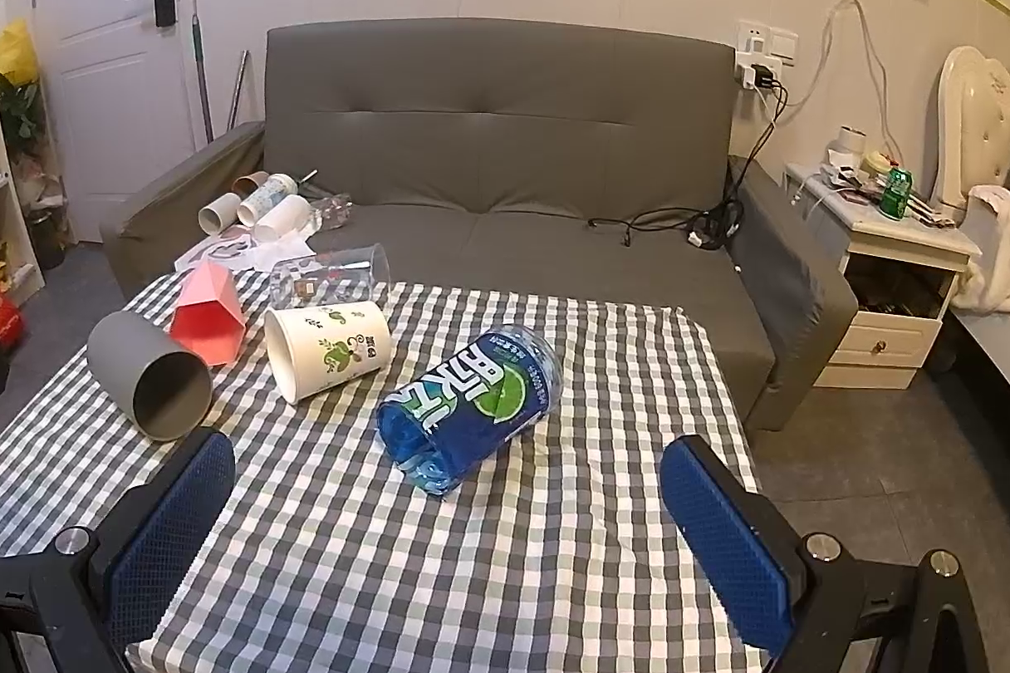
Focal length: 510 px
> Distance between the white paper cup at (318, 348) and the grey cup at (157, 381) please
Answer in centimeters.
Around 14.5 cm.
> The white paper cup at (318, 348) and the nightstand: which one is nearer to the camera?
The white paper cup.
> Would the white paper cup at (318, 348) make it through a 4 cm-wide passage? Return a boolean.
False
